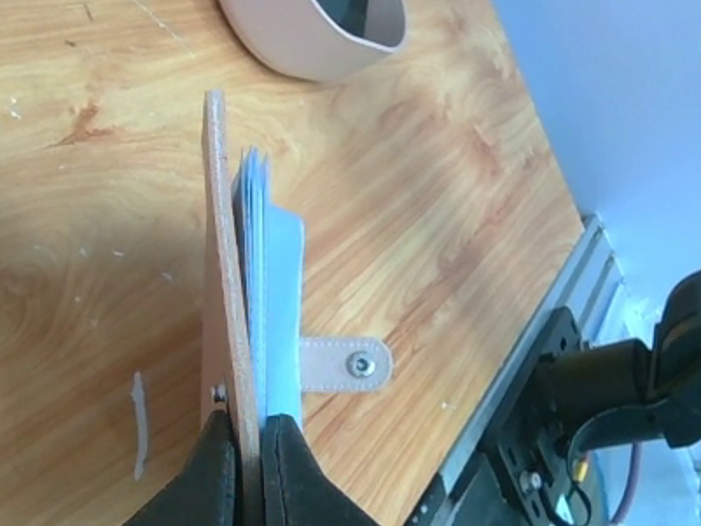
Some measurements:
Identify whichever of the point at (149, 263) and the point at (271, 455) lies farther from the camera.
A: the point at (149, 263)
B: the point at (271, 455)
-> A
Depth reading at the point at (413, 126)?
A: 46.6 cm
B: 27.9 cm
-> A
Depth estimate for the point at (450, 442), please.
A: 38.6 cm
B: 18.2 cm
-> A
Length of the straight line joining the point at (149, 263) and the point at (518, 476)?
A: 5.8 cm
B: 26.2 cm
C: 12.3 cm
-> B
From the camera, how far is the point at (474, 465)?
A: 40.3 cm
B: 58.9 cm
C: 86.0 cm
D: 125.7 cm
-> A
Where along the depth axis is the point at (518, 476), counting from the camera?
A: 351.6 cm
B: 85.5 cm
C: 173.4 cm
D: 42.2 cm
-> D
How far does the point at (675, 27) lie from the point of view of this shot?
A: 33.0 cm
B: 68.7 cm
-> B
